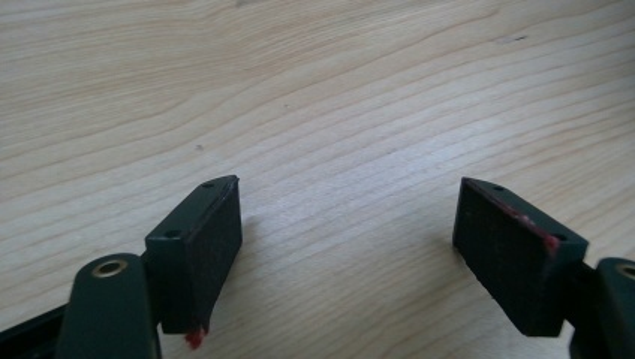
Of pixel x=238, y=63 and pixel x=551, y=163, the more distant from the viewpoint is pixel x=238, y=63.
The z-distance from the camera to pixel x=294, y=298 is 99 mm.
Measured from the camera, pixel x=202, y=39 sits behind pixel x=71, y=217 by 41 mm.
Measured from the camera, pixel x=426, y=96 is 137 mm away.
Seen from the camera, pixel x=262, y=274 lies at a depth of 102 mm.
Pixel x=262, y=274 lies at a distance from pixel x=551, y=163 of about 115 mm.
Measured in 3D, the distance from pixel x=71, y=217 to pixel x=202, y=39 is 93 mm.
The distance separating pixel x=238, y=63 and pixel x=294, y=298 is roughly 103 mm.
